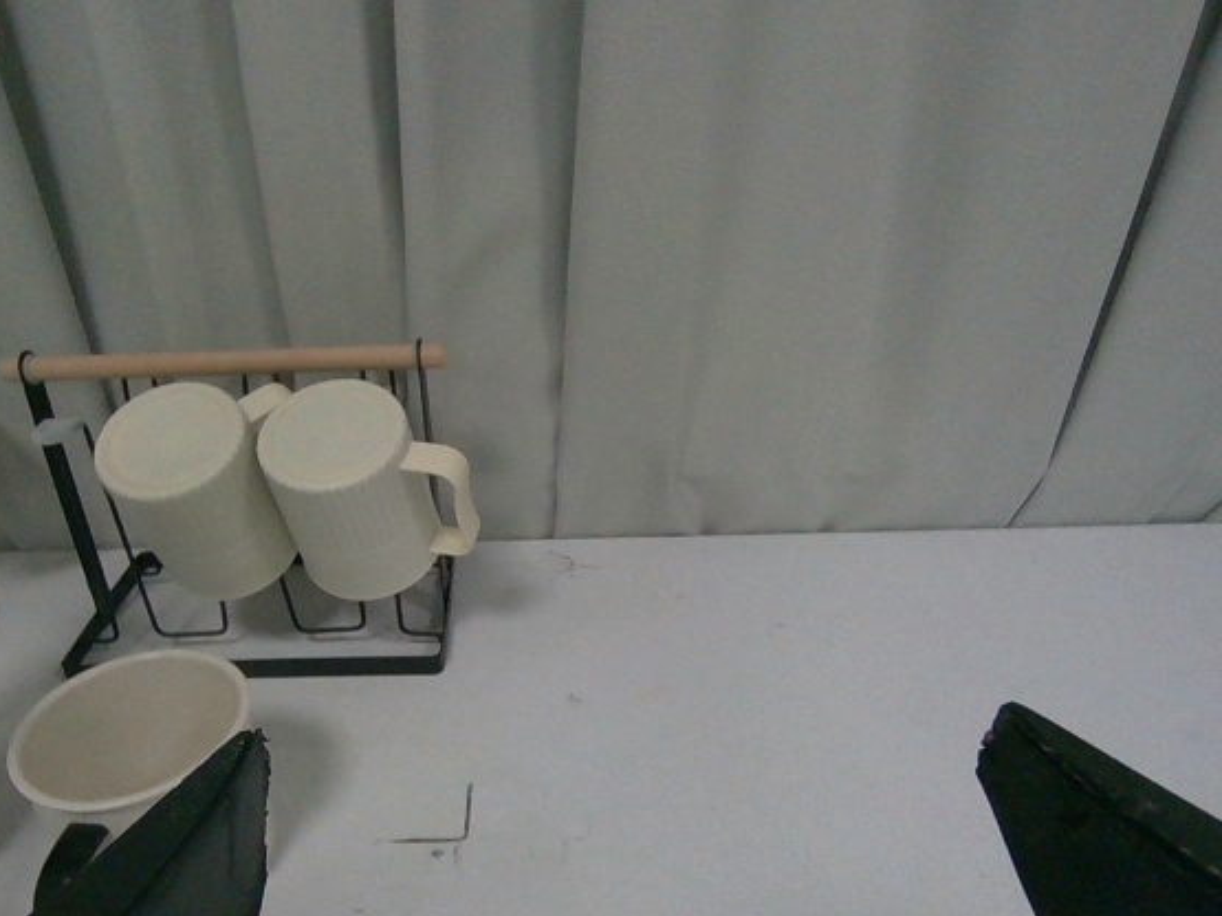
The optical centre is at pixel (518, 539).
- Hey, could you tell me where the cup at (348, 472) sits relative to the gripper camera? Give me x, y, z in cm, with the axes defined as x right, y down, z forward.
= -8.0, -3.2, 41.4
